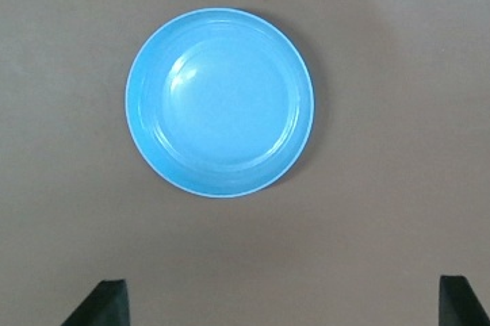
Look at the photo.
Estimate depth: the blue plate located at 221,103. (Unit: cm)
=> 56.3 cm.
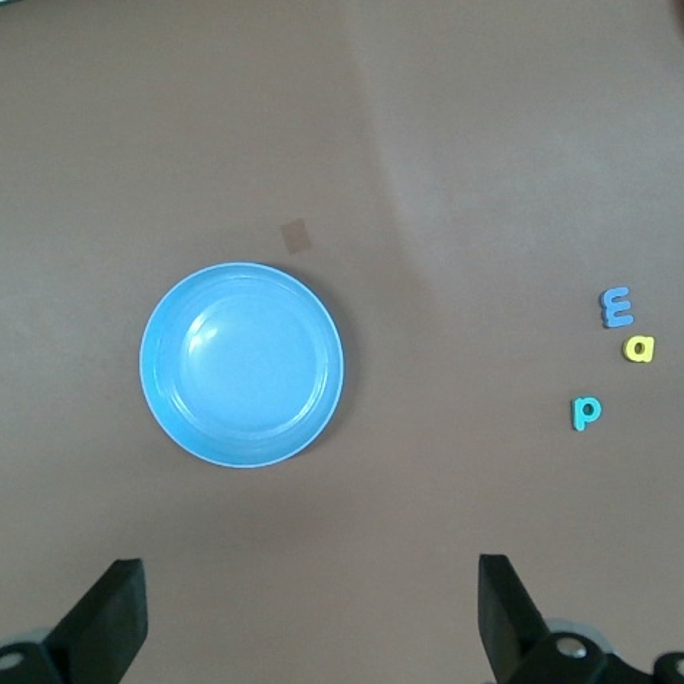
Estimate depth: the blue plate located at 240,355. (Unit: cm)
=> 55.8 cm.
